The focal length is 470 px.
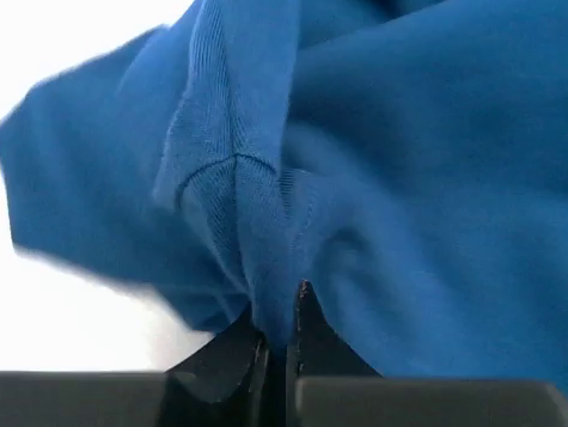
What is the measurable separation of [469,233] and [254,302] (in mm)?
70

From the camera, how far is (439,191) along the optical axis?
0.141 meters

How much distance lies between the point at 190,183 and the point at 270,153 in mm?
20

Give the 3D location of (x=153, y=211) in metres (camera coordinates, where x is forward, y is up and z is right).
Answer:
(0.129, 0.001, -0.035)

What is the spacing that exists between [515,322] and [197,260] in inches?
3.81

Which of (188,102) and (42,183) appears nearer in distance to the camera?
(188,102)

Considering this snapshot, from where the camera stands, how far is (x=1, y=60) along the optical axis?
0.178m

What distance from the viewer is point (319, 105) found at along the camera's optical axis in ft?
0.454

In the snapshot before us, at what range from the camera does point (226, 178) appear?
107 millimetres

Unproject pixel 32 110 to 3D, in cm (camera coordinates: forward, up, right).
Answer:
(14.7, 3.1, -7.6)

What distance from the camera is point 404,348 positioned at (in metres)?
0.142

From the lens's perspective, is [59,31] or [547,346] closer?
[547,346]

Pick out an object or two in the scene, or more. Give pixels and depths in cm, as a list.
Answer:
- navy t-shirt [427, 127]: 13.5 cm

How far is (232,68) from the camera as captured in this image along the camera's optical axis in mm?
110

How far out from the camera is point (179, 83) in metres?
0.124

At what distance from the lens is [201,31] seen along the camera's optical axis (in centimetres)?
11.4

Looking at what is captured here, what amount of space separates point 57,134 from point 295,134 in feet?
0.233
